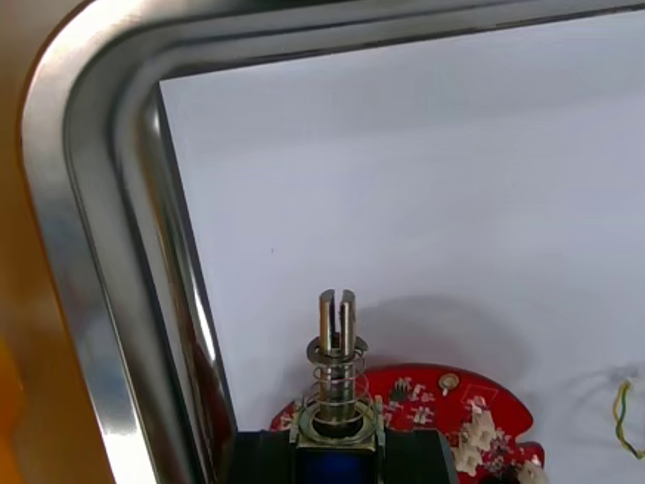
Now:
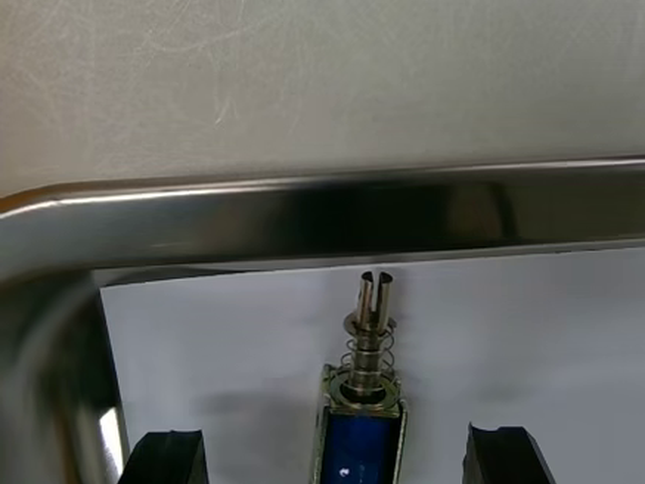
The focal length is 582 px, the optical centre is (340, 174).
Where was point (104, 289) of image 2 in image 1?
[162, 82]
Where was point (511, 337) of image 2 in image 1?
[447, 99]
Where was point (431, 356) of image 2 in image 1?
[394, 118]
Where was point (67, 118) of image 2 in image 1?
out of view
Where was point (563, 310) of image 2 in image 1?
[481, 77]
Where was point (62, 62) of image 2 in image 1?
out of view
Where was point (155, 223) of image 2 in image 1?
out of view
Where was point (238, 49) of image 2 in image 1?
out of view
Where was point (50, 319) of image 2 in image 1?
[128, 103]
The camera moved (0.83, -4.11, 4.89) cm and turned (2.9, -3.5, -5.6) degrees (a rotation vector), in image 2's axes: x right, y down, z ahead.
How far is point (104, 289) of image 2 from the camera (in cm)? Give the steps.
In image 1: (162, 82)
Lens distortion: small
Corrected for the turn = (162, 82) rotated by (-2.9, 3.5, 5.6) degrees = (209, 98)
Parallax in y = 98 - 289 = -191 px
Pixels from centre = 98 - 174 = -76 px
Depth = (focal length * move down - pixels from centre * move ahead) / parallax = (582 * (-4.11) - (-76) * 4.89) / (-191) = (-2392.02 - (-371.64)) / (-191) = -2020.38 / (-191) = 10.6 cm
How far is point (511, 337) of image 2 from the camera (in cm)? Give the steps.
In image 1: (447, 99)
Lens distortion: small
Corrected for the turn = (447, 99) rotated by (-2.9, 3.5, 5.6) degrees = (489, 141)
Parallax in y = 141 - 337 = -196 px
Pixels from centre = 141 - 174 = -33 px
Depth = (focal length * move down - pixels from centre * move ahead) / parallax = (582 * (-4.11) - (-33) * 4.89) / (-196) = (-2392.02 - (-161.37)) / (-196) = -2230.65 / (-196) = 11.4 cm
